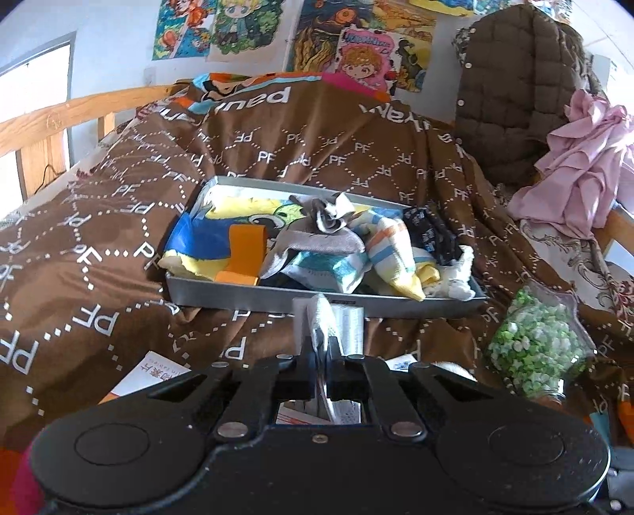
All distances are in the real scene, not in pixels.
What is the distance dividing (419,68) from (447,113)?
22.9cm

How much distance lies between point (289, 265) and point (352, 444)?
0.255 m

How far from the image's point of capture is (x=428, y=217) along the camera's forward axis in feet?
1.089

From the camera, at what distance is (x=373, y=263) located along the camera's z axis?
0.308 meters

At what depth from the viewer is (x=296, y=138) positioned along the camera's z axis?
21.41 inches

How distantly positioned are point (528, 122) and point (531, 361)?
731 millimetres

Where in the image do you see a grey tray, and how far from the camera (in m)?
[277,303], 0.277 m

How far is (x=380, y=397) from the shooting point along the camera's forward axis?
0.075m

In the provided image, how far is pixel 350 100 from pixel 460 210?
387mm

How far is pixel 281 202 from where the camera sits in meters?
0.468

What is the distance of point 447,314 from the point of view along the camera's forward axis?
0.315 meters

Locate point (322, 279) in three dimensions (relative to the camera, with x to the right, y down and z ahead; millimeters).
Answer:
(1, 5, 296)

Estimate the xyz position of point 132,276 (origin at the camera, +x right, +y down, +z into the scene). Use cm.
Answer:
(-16.8, 0.3, 22.6)

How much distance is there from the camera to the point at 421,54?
2.881ft

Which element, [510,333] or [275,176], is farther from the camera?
[275,176]

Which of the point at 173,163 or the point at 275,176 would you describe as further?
the point at 275,176

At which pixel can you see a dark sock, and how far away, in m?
(430, 234), 0.331 m

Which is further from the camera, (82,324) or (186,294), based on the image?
(186,294)

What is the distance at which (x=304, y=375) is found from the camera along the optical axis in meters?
0.099

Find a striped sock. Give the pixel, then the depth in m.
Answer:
(392, 254), 0.296 m

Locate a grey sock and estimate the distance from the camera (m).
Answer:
(317, 238), 0.292 m

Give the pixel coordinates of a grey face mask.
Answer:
(331, 325)
